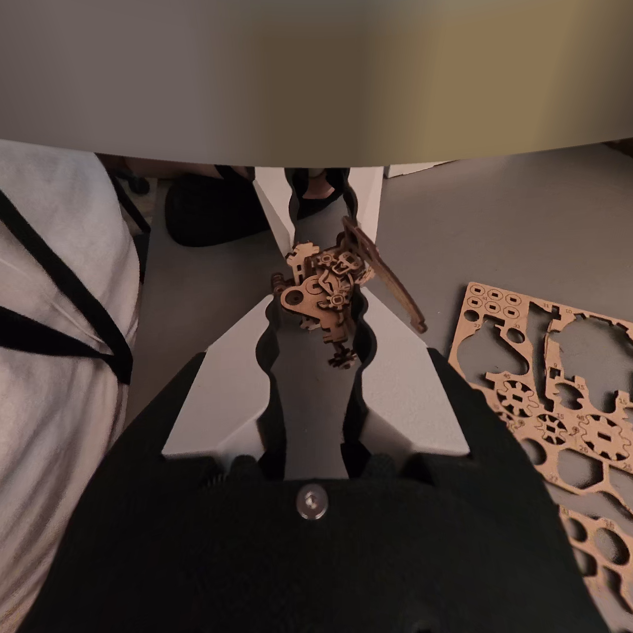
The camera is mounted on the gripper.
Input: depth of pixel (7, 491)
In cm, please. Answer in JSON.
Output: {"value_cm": 10.8}
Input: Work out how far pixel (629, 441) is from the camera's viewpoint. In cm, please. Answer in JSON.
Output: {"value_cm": 14.3}
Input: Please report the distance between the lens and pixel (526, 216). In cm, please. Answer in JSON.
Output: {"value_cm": 25.1}
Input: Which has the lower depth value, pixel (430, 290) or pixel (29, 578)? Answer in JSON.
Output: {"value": "pixel (29, 578)"}
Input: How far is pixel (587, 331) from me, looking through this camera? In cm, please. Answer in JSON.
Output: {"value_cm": 18.4}
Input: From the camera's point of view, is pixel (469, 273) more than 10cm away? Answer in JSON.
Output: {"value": true}
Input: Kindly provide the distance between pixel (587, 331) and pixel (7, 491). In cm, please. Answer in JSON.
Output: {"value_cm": 32.8}
